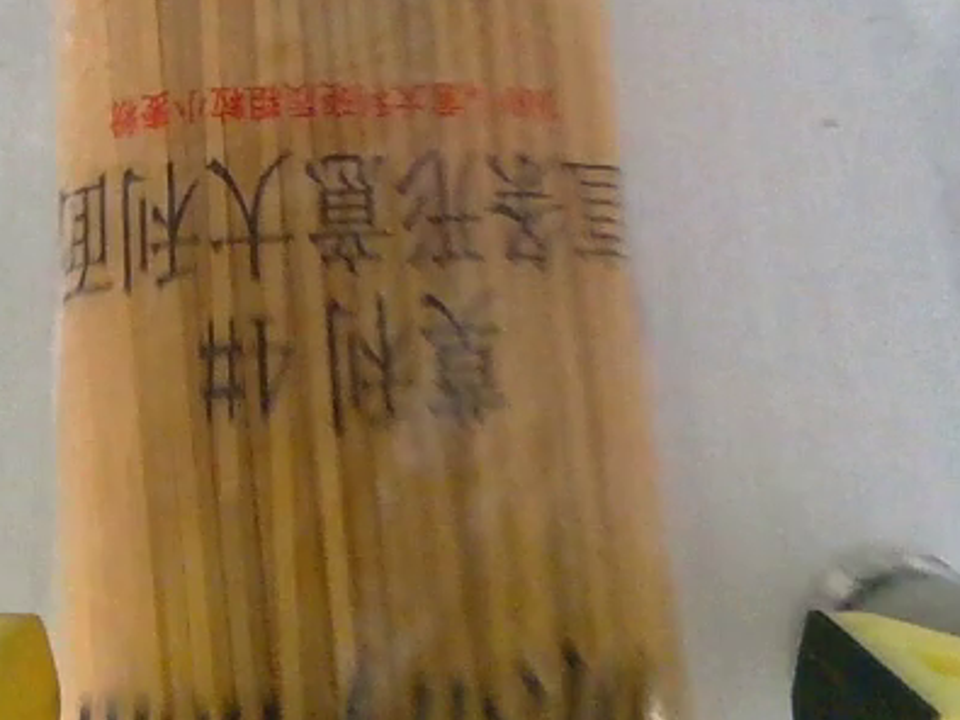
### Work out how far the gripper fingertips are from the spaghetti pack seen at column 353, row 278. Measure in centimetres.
4.3cm

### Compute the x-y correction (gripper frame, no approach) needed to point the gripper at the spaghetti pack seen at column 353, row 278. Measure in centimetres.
0.9cm to the left, 2.7cm up

